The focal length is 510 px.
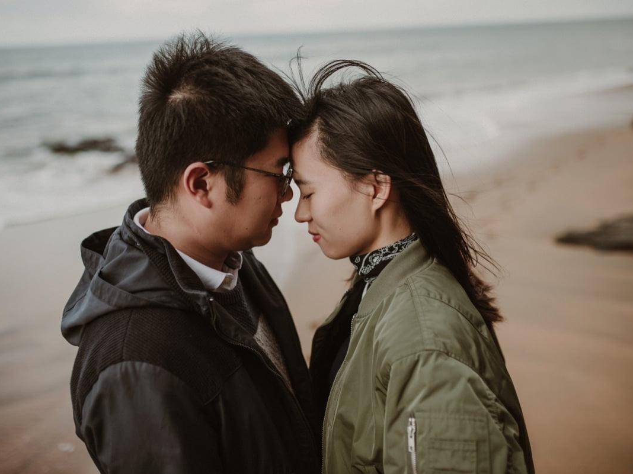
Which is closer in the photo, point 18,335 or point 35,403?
point 35,403

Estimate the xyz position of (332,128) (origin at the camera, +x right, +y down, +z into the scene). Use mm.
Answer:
(59, -408, 1916)

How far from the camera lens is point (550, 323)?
434cm

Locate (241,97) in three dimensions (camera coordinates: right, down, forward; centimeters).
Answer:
(-27, -50, 182)

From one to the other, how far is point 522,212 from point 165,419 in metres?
6.29

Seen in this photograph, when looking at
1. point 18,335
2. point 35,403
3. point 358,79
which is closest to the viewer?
point 358,79

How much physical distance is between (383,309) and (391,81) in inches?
38.8

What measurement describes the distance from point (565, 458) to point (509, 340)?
1202 mm

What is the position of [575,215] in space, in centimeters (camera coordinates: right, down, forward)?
(330, -28, 650)

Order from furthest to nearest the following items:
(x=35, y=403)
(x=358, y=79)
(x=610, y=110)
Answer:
1. (x=610, y=110)
2. (x=35, y=403)
3. (x=358, y=79)

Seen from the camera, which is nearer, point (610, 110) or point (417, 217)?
point (417, 217)

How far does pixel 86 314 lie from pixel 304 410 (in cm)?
107

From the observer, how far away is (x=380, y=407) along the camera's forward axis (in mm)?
1593

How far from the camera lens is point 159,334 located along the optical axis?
1.51 metres

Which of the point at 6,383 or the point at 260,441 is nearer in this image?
the point at 260,441

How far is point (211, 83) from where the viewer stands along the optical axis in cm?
180

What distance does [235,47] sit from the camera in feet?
6.39

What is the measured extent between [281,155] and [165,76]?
0.52m

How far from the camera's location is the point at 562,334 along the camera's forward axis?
4.18 meters

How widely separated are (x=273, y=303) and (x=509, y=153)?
9449mm

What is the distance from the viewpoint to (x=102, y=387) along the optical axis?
140 cm

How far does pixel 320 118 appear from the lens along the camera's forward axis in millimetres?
1974

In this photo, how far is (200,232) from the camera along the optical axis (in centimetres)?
190
